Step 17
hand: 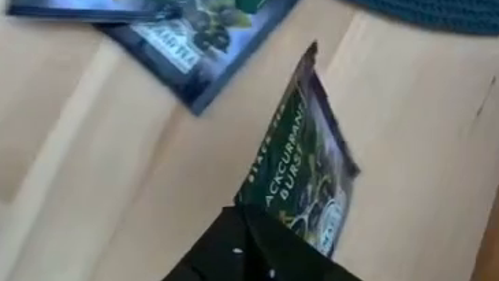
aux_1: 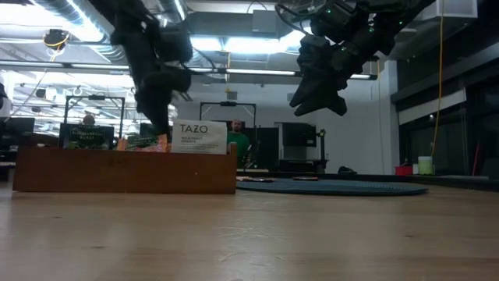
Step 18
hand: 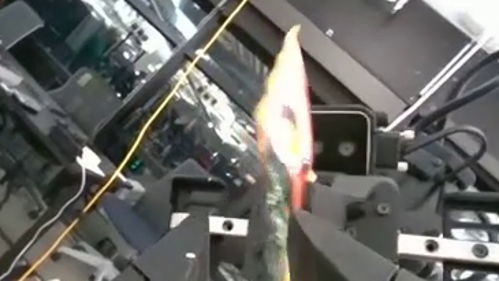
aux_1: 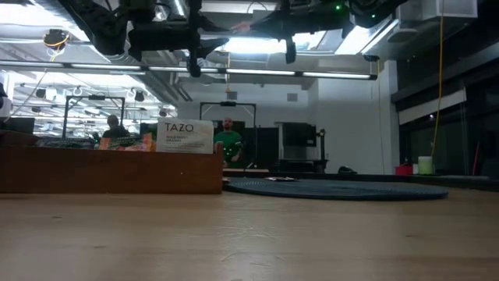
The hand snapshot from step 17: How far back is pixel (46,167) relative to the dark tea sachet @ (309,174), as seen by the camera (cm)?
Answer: 4.4 centimeters, approximately.
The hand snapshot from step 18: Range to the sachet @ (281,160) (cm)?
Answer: Estimated at 12.3 centimeters.
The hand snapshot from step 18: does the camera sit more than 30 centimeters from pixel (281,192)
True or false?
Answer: False.
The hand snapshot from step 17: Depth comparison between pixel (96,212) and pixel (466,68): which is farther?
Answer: Pixel (466,68) is the farther one.
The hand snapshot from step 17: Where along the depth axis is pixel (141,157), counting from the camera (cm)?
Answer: About 19.1 centimeters.
